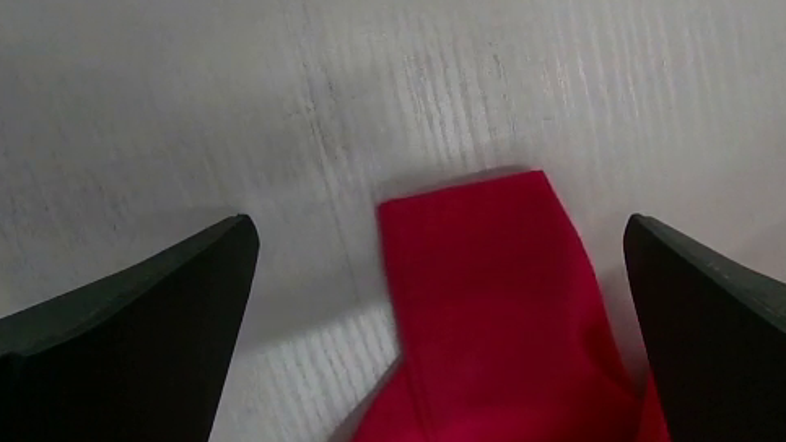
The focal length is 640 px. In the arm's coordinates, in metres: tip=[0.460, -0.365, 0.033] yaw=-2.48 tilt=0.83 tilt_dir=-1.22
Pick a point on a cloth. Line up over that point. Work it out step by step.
Cloth: at (510, 426)
Going straight down, the gripper lands at: (415, 216)
Error right in the picture ≈ 0.025 m
Error up in the picture ≈ -0.059 m
Picture right, in the arm's axes = (cos(yaw), sin(yaw)) = (cos(-2.48), sin(-2.48)) = (-0.789, -0.614)
Picture up, in the arm's axes = (-sin(yaw), cos(yaw)) = (0.614, -0.789)
Move = error right · picture right + error up · picture up = 0.025 · (-0.789, -0.614) + (-0.059) · (0.614, -0.789) = (-0.056, 0.031) m
New position = tip + move = (0.460, -0.365) + (-0.056, 0.031) = (0.404, -0.334) m
Distance to move = √((-0.056)² + 0.031²) = 0.064 m
Lined up before moving (within 0.02 m)? 0.064 ≥ 0.02, so no
